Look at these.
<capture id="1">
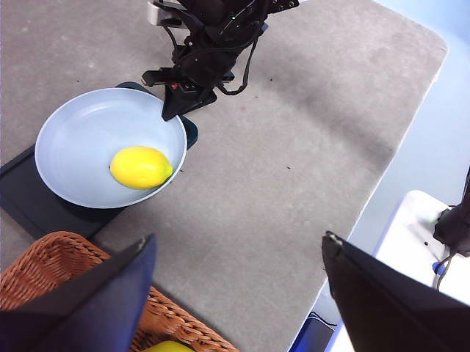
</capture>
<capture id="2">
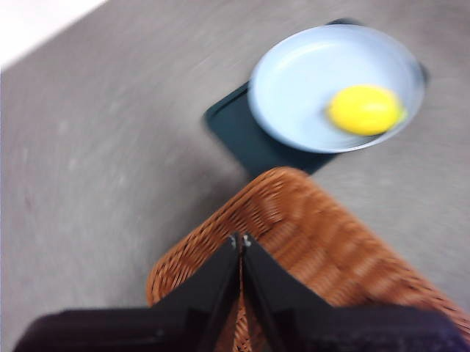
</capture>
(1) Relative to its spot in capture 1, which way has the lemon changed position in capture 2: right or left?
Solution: right
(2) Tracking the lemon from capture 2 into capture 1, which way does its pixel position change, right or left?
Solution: left
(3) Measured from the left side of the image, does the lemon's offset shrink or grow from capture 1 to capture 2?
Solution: grow
